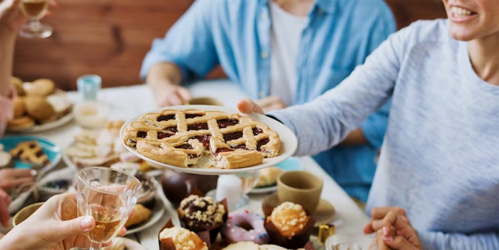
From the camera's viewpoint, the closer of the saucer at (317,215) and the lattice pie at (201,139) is the lattice pie.
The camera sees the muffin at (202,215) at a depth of 1.4 metres.
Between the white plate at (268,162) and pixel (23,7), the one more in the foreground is the white plate at (268,162).
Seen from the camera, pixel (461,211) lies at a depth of 1.5 metres.
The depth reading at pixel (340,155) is 2.0 metres.
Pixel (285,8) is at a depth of 2.0 metres.
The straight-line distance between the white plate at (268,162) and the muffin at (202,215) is 0.2 metres.
